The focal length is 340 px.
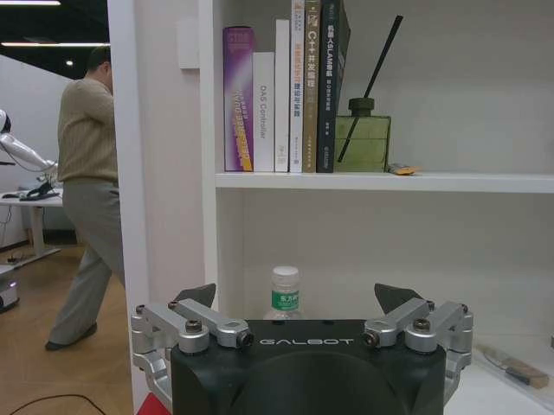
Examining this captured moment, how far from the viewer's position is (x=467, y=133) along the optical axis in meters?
0.652

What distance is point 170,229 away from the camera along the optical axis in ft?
2.368

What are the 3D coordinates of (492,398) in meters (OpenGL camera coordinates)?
(0.340, -0.296, -0.534)

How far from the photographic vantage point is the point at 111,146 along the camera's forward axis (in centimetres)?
151.2

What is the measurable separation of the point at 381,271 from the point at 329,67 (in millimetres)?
429

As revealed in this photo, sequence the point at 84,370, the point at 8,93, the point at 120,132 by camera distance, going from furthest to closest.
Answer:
the point at 8,93 > the point at 84,370 > the point at 120,132

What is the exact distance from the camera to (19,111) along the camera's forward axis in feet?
11.639

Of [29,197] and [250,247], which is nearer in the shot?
[250,247]

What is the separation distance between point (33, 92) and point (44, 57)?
4.577 feet

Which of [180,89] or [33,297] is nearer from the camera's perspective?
[180,89]

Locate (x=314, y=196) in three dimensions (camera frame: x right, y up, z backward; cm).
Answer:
(7.3, 3.1, -68.7)

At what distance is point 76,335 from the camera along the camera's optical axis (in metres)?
1.945

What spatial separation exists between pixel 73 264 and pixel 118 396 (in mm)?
2107

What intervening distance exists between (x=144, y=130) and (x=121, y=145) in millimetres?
57

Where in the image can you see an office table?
(34, 205)

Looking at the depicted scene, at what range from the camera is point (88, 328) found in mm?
2012

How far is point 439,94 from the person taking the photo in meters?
0.643

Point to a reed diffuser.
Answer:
(363, 139)

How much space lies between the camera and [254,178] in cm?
44.8
